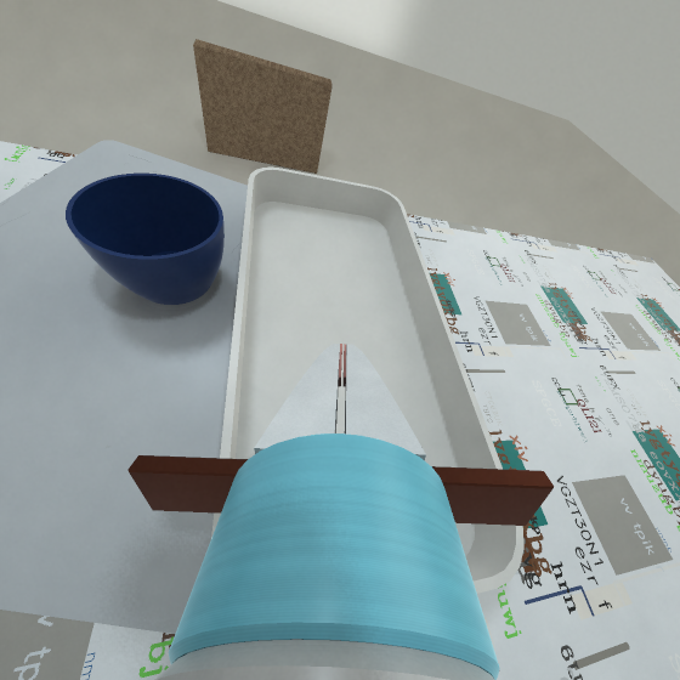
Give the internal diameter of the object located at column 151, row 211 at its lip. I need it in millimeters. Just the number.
89
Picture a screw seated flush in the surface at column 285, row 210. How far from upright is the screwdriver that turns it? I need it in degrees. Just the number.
0
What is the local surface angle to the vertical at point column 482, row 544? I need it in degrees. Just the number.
0
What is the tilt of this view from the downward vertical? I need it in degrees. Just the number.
35
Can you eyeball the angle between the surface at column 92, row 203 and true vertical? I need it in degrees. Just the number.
3
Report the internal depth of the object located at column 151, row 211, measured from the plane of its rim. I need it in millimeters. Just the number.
63
